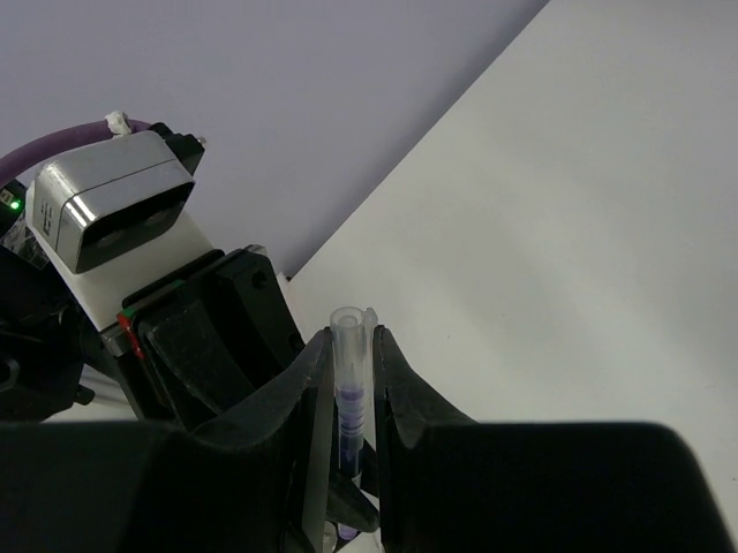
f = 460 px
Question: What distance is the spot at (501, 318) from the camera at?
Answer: 0.412 metres

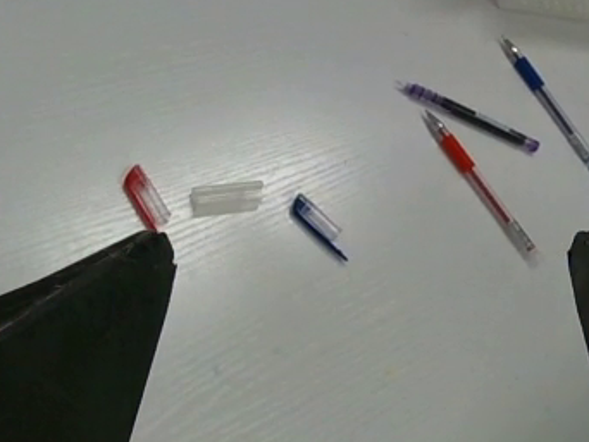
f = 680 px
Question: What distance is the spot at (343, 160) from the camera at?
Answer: 0.442 metres

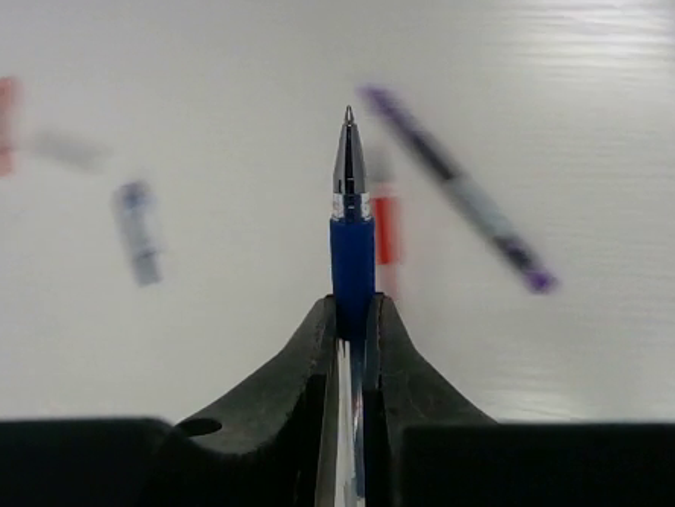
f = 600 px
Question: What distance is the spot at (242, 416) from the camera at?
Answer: 0.080 metres

